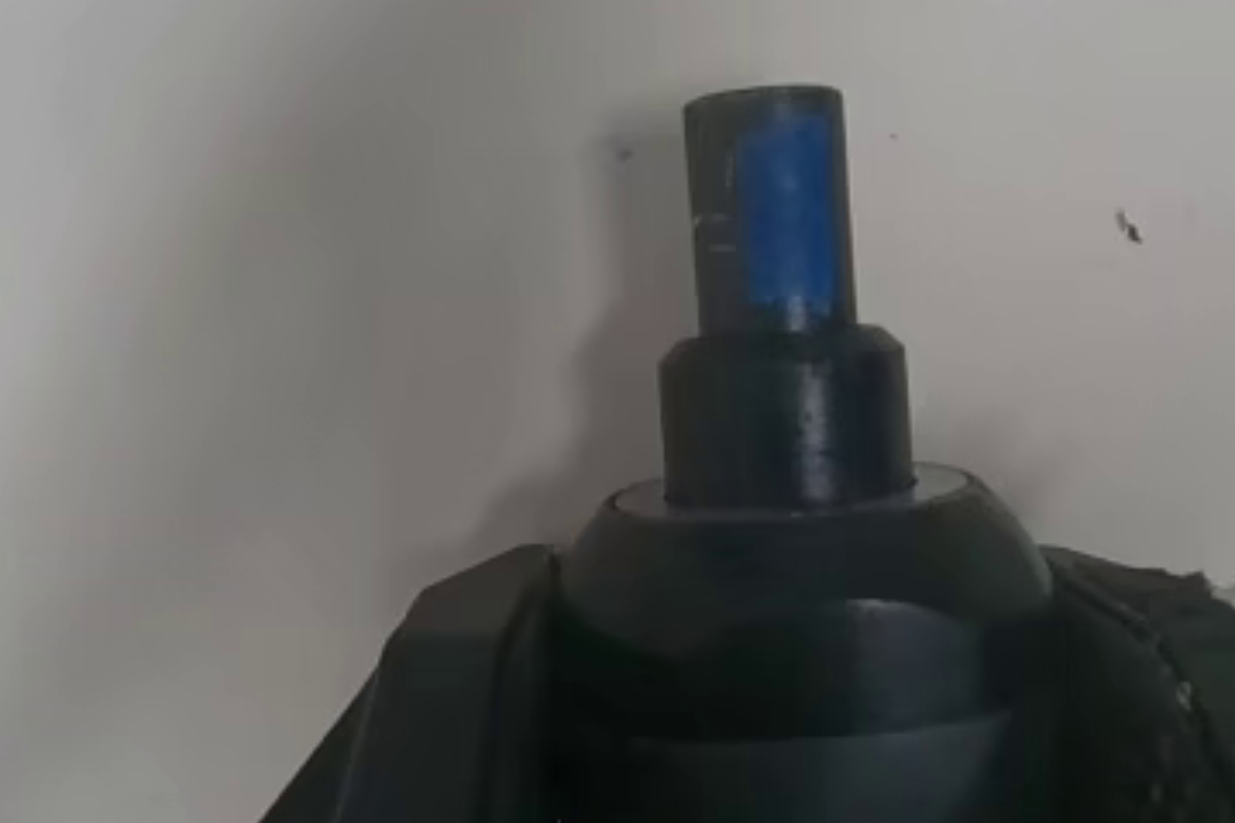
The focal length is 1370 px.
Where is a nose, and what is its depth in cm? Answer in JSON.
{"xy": [775, 273], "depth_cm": 8.2}
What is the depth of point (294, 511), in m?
0.10
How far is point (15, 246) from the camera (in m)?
0.10
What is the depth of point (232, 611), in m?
0.11
